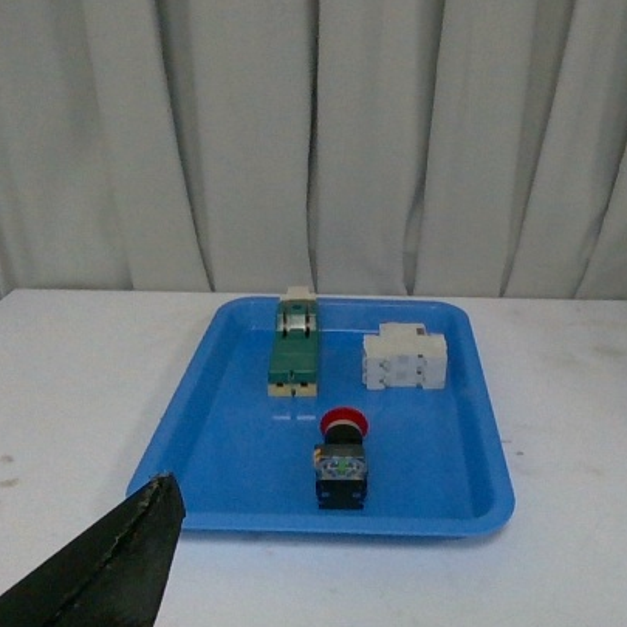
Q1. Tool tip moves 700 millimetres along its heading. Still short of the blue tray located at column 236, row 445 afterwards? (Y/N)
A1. N

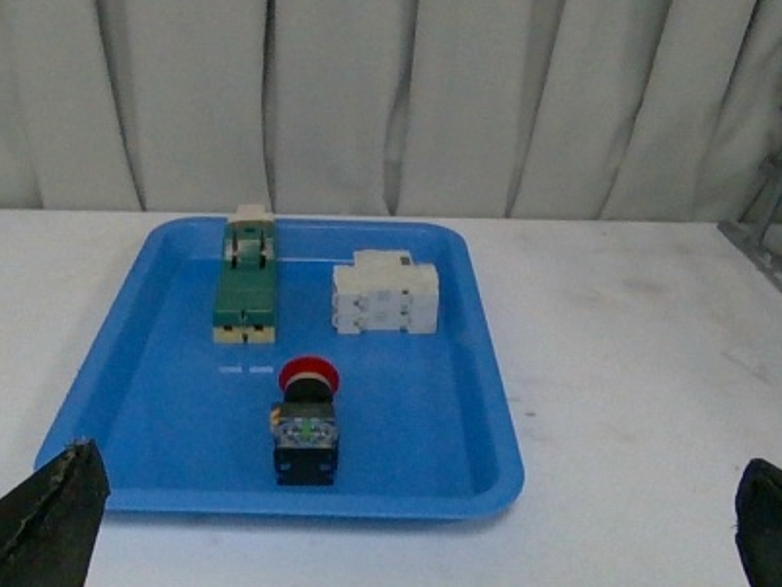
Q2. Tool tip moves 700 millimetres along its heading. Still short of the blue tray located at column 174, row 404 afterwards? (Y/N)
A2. N

